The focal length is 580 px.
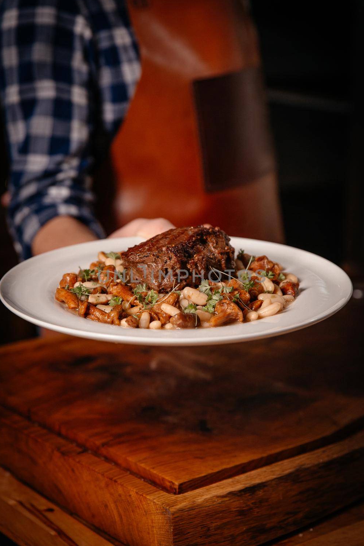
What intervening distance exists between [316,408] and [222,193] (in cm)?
32

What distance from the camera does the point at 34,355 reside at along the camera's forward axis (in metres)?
0.90

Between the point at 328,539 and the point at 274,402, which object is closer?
the point at 328,539

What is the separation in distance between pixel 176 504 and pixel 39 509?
0.68ft

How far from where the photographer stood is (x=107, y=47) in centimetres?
108

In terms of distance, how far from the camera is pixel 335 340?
0.92 m

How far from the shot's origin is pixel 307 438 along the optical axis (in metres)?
0.64

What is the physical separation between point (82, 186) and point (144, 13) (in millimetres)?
302

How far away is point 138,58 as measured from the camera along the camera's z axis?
3.56 feet

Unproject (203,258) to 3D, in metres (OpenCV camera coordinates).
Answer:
(0.02, -0.02, 0.62)

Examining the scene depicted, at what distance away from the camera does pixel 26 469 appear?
0.72m

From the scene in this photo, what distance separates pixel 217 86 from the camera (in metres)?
0.87

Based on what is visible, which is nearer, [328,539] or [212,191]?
[328,539]

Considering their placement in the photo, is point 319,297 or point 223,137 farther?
point 223,137

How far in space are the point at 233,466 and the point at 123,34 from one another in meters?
0.82

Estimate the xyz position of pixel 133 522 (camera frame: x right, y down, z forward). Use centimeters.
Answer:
(-5, 25, 59)

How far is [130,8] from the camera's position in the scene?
0.95 meters

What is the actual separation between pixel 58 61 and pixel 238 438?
2.41 feet

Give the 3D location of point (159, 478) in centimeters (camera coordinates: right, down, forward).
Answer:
(-2, 21, 59)

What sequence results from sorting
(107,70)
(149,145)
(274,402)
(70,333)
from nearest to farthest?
(70,333) < (274,402) < (149,145) < (107,70)

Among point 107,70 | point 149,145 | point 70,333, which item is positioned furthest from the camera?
point 107,70

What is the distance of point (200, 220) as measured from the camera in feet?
2.72

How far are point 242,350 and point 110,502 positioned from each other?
1.17ft
